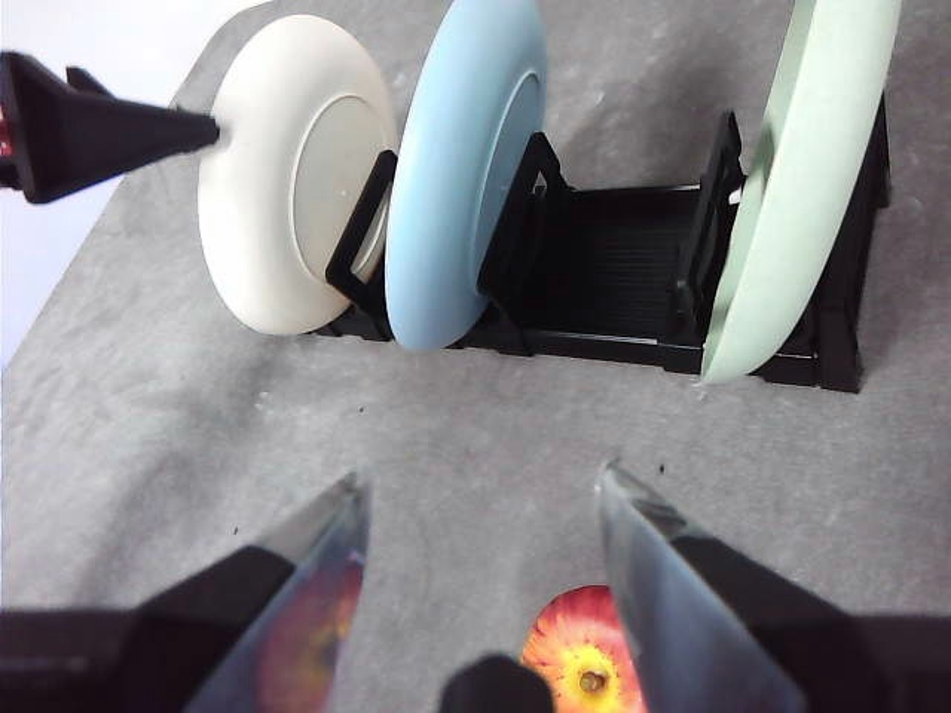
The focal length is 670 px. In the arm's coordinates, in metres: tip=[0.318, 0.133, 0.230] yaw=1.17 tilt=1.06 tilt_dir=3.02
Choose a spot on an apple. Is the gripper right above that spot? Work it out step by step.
Apple: pixel (587, 670)
Going straight down, the gripper lands at: (705, 678)
Offset right in the image: about -0.035 m
Offset up in the image: about -0.003 m
Image right, in the arm's axes = (cos(yaw), sin(yaw)) = (cos(1.17), sin(1.17)) = (0.390, 0.921)
Image up, in the arm's axes = (-sin(yaw), cos(yaw)) = (-0.921, 0.390)
Move = offset right * image right + offset up * image up = -0.035 * (0.390, 0.921) + (-0.003) * (-0.921, 0.390) = (-0.011, -0.033) m
Target = tip + move = (0.318, 0.133) + (-0.011, -0.033) = (0.307, 0.100) m
Length of the move = sqrt((-0.011)^2 + (-0.033)^2) = 0.035 m
Lined up (within 0.02 m)? 0.035 >= 0.02, so no
